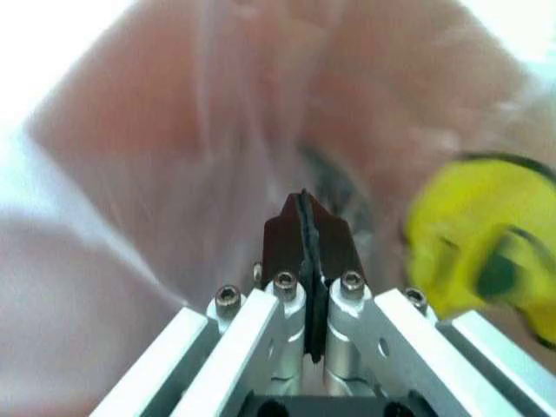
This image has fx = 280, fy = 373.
Point (x=310, y=228): less than 0.05m from camera? True or false? Answer: false
Let me know the depth of point (x=294, y=230). In meters, please. Answer: 0.115m
Determine the distance from point (x=294, y=230) to point (x=310, y=228). In meters, please. Answer: 0.006m
